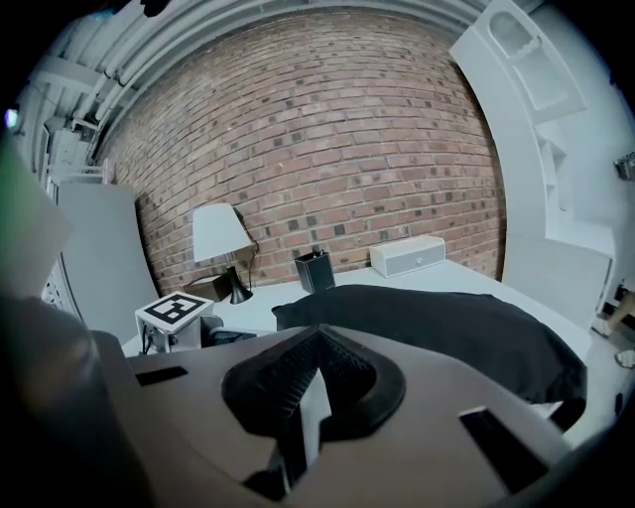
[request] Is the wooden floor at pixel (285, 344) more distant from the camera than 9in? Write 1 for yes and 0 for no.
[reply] I can't spot any wooden floor.
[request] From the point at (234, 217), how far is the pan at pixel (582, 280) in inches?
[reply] I can't tell, because I don't see any pan.
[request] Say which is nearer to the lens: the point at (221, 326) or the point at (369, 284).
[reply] The point at (221, 326) is closest.
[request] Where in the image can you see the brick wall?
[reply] (328, 129)
